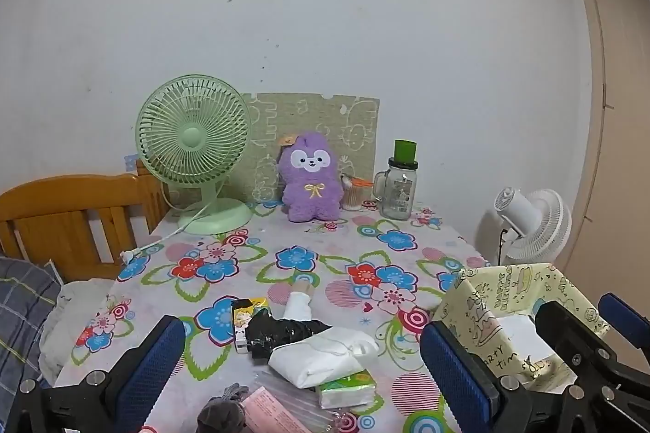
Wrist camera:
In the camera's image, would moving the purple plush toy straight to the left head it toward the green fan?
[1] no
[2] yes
[2] yes
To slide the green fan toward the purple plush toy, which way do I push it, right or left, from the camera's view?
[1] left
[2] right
[2] right
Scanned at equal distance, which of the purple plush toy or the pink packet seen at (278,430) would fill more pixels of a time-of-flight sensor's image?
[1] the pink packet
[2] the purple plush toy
[2] the purple plush toy
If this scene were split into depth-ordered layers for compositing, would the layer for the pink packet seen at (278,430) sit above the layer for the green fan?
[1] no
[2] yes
[2] yes
